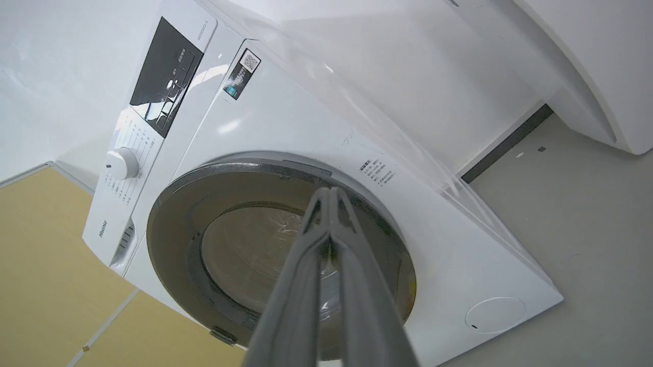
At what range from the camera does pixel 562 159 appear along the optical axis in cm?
64.7

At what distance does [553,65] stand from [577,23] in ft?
0.278

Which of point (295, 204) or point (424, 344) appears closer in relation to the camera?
point (295, 204)

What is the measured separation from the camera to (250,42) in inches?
12.48

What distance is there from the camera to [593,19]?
1.250 feet

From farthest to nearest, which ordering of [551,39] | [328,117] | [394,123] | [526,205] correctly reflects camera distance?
[394,123]
[526,205]
[551,39]
[328,117]

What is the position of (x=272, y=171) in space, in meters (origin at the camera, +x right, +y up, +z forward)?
(-0.073, 0.014, 0.348)

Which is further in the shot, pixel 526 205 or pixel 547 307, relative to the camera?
pixel 526 205

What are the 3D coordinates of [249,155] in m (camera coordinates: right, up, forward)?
(-0.113, 0.038, 0.378)

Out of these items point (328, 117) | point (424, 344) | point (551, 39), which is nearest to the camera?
point (328, 117)

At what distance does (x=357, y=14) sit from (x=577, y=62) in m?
0.542

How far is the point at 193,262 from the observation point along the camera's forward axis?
490 mm

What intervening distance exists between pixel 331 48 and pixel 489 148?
0.620 metres

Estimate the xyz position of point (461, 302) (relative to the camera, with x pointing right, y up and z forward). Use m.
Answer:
(0.266, -0.236, 0.479)

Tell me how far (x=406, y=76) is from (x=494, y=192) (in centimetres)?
45.9

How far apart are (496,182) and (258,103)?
792 mm

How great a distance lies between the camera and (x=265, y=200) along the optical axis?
1.283 ft

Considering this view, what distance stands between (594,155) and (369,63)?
63.1cm

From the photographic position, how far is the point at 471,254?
0.426 meters

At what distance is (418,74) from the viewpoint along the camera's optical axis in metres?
0.777

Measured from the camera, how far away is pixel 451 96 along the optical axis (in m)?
0.792

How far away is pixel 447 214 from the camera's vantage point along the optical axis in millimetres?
395

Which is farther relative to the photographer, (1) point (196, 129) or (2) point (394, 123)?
(2) point (394, 123)
